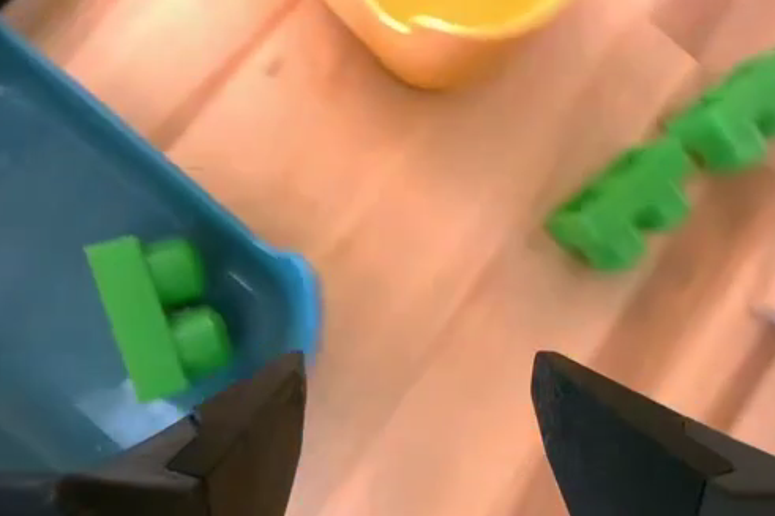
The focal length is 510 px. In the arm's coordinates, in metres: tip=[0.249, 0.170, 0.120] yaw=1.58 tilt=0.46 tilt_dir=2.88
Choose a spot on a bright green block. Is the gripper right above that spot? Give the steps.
Bright green block: at (752, 109)
Spot straight below the gripper: (369, 356)
Gap right in the image ≈ 0.183 m
Gap up in the image ≈ 0.117 m
Image right, in the arm's axes = (cos(yaw), sin(yaw)) = (cos(1.58), sin(1.58)) = (-0.009, 1.000)
Image up, in the arm's axes = (-sin(yaw), cos(yaw)) = (-1.000, -0.009)
Move = gap right × image right + gap up × image up = 0.183 × (-0.009, 1.000) + 0.117 × (-1.000, -0.009) = (-0.119, 0.182) m
Goal = tip + move = (0.249, 0.170) + (-0.119, 0.182) = (0.130, 0.352) m
Distance to move = √((-0.119)² + 0.182²) = 0.217 m
Lined up (within 0.02 m)? 0.217 ≥ 0.02, so no
